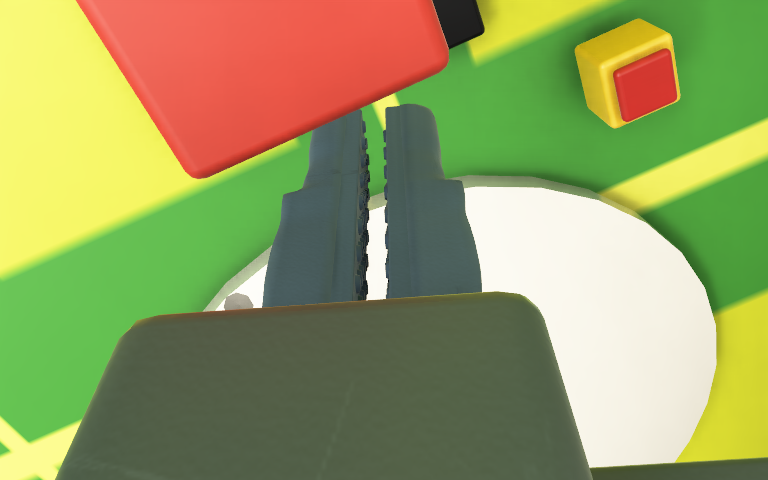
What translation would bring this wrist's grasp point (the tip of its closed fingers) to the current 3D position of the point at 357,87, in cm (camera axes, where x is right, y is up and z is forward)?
(-0.1, -0.8, -9.2)

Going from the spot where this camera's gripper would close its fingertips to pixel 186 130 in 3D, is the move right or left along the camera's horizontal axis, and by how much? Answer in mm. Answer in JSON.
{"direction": "left", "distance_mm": 19}

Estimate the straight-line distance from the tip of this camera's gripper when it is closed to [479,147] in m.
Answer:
0.116

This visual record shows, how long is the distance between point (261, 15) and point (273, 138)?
0.013 m

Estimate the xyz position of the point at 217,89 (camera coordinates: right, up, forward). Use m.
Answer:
(-0.017, 0.015, 0.072)

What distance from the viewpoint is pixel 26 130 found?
0.783 feet

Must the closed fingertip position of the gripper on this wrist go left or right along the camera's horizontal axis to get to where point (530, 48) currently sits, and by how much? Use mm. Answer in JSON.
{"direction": "right", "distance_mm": 56}

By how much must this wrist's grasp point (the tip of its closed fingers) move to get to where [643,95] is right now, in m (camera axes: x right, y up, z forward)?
(0.088, 0.024, 0.067)

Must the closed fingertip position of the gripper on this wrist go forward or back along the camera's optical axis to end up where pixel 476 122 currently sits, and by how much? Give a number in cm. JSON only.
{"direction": "forward", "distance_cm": 10.3}

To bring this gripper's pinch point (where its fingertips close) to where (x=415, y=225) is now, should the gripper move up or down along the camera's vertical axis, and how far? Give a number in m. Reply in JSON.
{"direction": "down", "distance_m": 0.021}

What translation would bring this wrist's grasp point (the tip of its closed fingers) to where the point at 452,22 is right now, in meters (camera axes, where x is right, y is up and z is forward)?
(0.025, 0.049, 0.068)

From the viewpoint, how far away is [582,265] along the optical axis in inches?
11.69

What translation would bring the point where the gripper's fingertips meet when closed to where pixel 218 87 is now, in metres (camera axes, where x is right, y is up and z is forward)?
(-0.015, -0.008, -0.095)

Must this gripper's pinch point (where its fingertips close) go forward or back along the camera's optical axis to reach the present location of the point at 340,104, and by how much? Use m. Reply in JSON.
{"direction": "back", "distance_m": 0.092}

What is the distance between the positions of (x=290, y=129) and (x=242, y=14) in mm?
13

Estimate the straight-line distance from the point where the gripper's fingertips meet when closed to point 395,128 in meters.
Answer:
0.016

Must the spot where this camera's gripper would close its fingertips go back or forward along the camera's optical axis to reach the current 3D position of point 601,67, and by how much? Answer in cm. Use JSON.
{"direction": "forward", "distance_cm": 6.4}

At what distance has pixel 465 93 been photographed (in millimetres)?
262

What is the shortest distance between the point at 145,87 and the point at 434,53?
3.0cm

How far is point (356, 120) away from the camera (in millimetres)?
156
